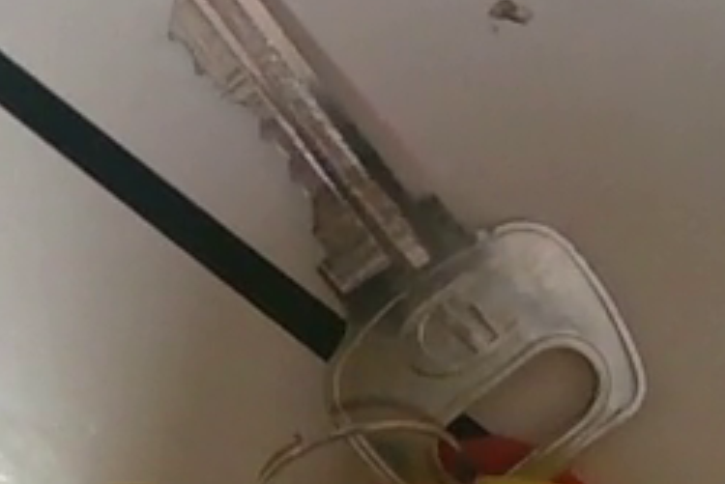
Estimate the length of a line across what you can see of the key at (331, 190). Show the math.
Actual size ~ 5.2 cm
Edges: (175, 2), (563, 468)
Size in the image = sqrt((563 - 175)**2 + (468 - 2)**2) = 606 px
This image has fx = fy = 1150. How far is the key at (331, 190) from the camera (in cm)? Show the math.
Depth = focal length * actual size / size in the image = 1150 * 5.2 / 606 = 9.9 cm
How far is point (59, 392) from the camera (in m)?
0.103
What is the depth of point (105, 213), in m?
0.102
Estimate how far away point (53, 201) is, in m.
0.102
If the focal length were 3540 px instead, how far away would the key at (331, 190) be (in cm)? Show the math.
Depth = focal length * actual size / size in the image = 3540 * 5.2 / 606 = 30.4 cm
